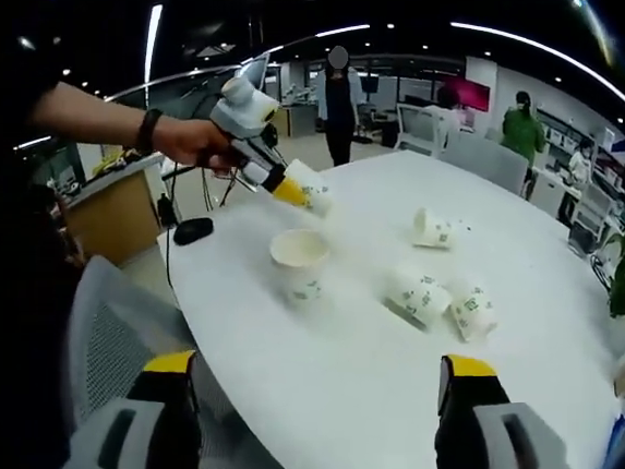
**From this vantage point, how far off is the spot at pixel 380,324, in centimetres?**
Looks like 28.9 centimetres.

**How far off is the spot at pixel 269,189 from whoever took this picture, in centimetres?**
30.1 centimetres.

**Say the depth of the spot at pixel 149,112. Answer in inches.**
I'd say 8.7 inches.

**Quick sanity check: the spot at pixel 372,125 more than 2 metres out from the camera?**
Yes

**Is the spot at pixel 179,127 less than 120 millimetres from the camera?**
No

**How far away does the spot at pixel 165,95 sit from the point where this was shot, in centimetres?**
Approximately 389.9 centimetres.

